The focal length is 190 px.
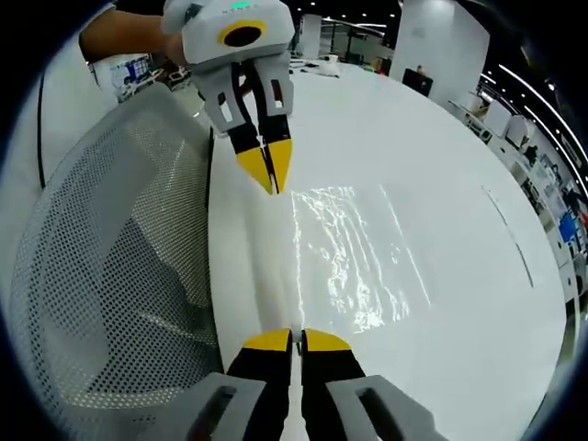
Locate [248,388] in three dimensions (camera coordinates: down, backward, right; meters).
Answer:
(0.048, -0.046, -0.015)

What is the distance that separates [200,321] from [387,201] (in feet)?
0.849

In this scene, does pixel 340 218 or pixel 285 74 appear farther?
pixel 340 218

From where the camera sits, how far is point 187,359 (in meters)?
0.120

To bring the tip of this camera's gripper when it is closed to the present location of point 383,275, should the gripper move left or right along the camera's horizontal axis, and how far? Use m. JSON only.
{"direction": "right", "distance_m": 0.079}

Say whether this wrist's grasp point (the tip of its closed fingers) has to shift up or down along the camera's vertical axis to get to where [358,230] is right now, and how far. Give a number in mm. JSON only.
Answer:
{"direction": "up", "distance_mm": 61}

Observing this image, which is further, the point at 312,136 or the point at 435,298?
the point at 312,136

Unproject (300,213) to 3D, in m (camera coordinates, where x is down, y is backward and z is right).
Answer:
(-0.024, -0.215, 0.007)

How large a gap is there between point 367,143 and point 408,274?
0.809 ft

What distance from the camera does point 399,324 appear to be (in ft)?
0.498

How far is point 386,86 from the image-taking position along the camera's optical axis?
0.689m

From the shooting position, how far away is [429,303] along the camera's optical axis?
0.162 m

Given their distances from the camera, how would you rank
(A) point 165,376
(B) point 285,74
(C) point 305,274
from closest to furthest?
(A) point 165,376, (B) point 285,74, (C) point 305,274

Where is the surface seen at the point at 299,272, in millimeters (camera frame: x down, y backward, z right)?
(35, -179, 5)

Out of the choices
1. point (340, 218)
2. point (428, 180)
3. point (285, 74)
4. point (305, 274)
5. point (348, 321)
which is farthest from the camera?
point (428, 180)

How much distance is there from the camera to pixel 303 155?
27.4 centimetres

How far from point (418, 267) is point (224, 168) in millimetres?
282

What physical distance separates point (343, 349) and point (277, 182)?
0.140 meters

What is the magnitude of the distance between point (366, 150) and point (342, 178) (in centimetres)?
10.2

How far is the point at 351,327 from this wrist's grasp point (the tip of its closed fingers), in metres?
0.052

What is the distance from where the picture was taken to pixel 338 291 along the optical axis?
170 millimetres

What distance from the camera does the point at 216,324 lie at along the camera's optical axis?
0.148 metres

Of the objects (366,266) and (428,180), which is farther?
(428,180)

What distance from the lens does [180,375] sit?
0.342 ft

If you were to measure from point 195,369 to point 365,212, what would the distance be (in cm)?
24.2

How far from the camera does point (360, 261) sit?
187 millimetres

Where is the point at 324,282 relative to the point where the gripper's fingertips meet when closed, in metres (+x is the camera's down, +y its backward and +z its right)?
(-0.012, -0.047, 0.016)
